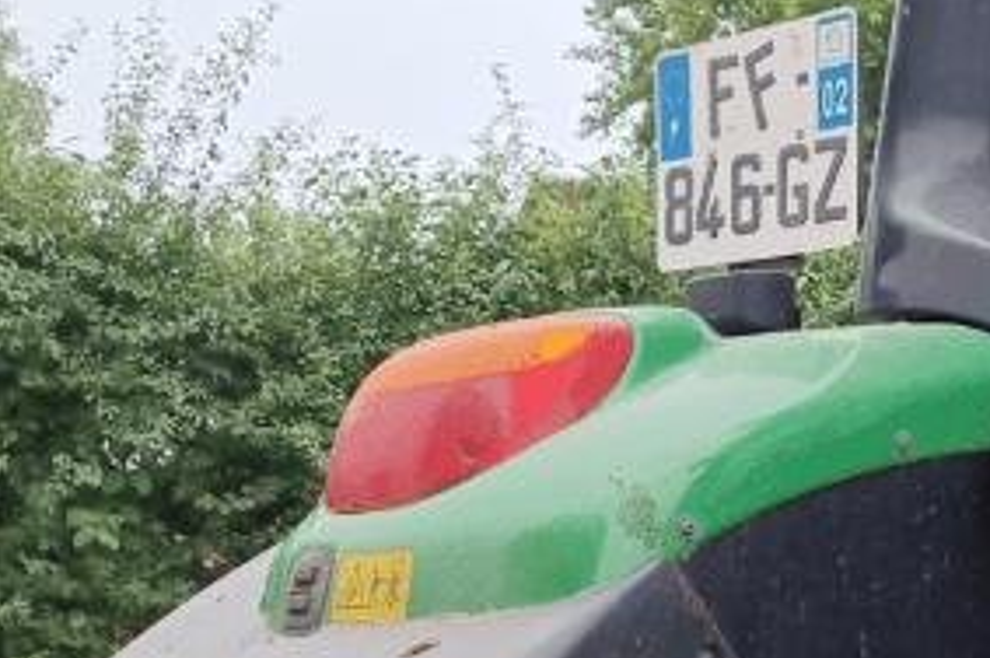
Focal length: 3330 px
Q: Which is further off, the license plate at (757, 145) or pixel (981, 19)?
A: the license plate at (757, 145)
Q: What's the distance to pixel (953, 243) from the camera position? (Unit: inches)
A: about 94.0 inches
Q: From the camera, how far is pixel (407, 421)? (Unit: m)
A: about 2.299 meters
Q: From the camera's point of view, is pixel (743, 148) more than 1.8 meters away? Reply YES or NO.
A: YES
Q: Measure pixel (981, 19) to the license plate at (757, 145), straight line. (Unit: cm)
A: about 54.2 centimeters
